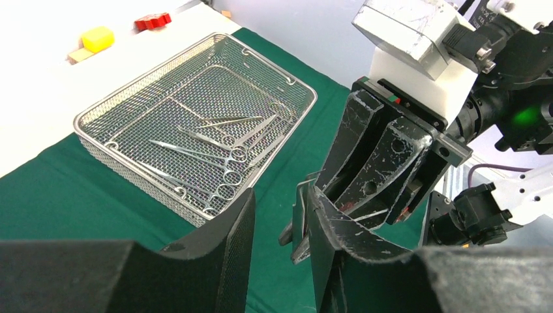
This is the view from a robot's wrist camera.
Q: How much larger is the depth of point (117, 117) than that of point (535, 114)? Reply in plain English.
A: 0.248 meters more distance.
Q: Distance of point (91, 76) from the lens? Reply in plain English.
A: I'd estimate 0.497 meters.
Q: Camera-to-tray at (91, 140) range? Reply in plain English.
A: Around 0.362 meters.
